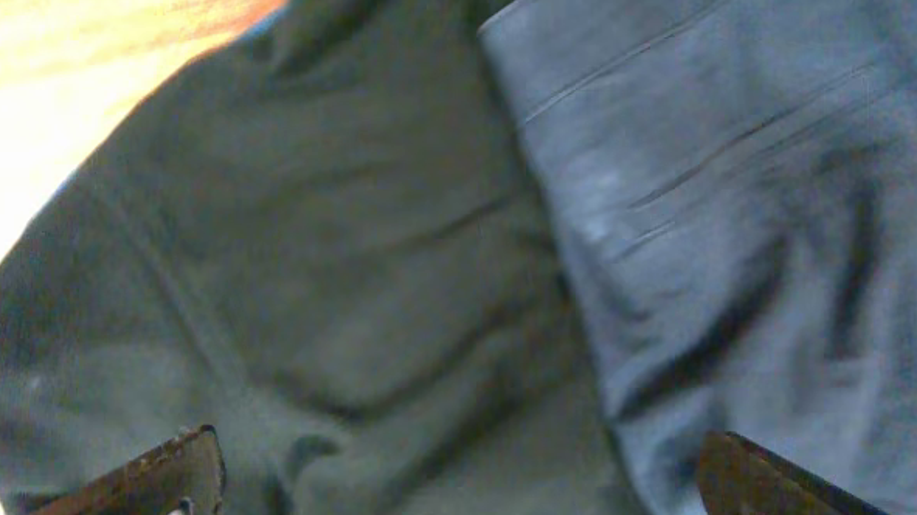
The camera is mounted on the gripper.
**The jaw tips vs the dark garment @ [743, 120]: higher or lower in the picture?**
lower

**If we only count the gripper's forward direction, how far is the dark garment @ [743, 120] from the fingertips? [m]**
0.142

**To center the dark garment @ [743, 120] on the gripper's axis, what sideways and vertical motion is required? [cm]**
right: 11.2, then up: 4.1

